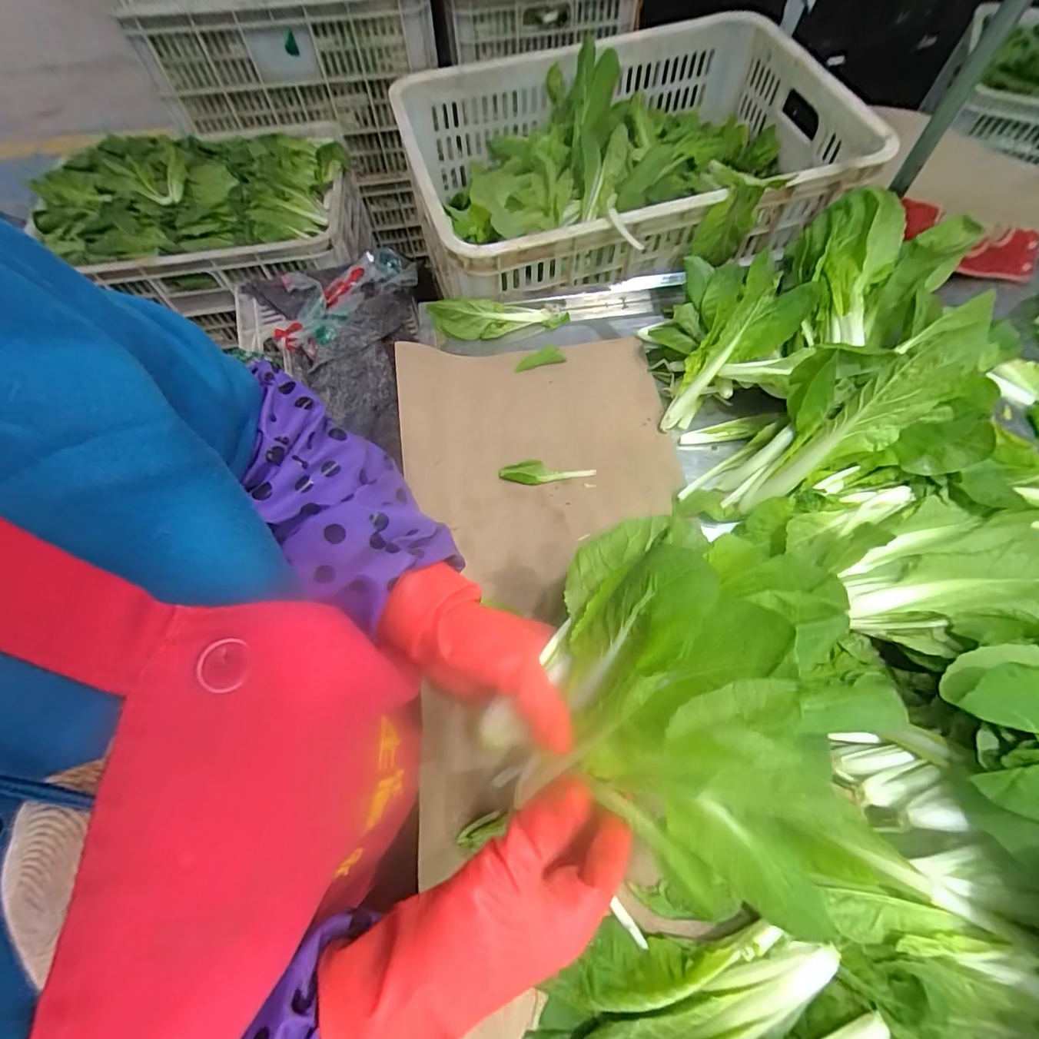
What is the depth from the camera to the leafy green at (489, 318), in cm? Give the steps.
Opposite edges: (430, 318), (569, 318)
Physical size parallel to the image plane ≈ 16.5 cm
Apparent size = 569 - 430 = 139 px
Focal length ≈ 480 px
Distance = focal length * physical size / apparent size = 480 * 16.5 / 139 = 57.0 cm
